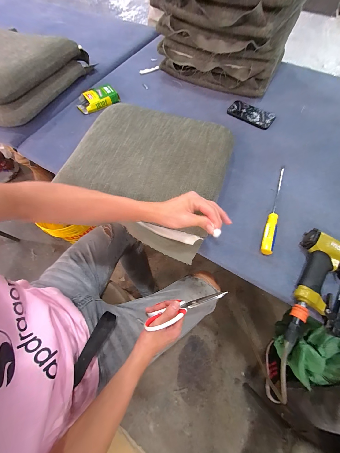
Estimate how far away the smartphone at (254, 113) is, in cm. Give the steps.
Edges: (229, 106), (272, 123)
Physical span across the line of sight: about 16.9 cm
Span in pixels = sqrt((272 - 229)^2 + (123 - 106)^2) = 46 px
Focal length: about 180 px
Depth = focal length * physical span / span in pixels = 180 * 16.9 / 46 = 66.1 cm
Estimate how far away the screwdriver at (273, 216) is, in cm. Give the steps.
Edges: (283, 167), (265, 255)
Physical span across the line of sight: about 24.8 cm
Span in pixels = sqrt((283 - 265)^2 + (255 - 167)^2) = 90 px
Depth = focal length * physical span / span in pixels = 180 * 24.8 / 90 = 49.6 cm
